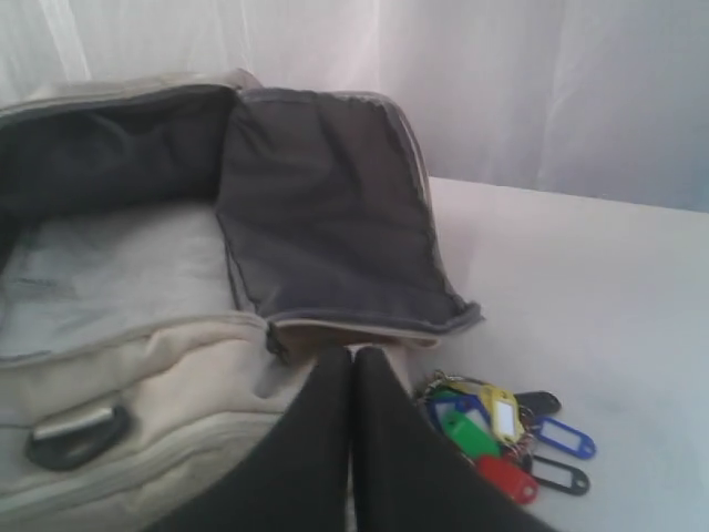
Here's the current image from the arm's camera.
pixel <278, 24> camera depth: 807 millimeters
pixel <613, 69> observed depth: 696 millimeters
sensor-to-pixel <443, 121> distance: 803 millimeters
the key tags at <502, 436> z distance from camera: 406 millimeters
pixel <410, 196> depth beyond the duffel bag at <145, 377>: 264 millimeters
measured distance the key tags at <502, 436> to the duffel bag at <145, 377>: 256 millimeters
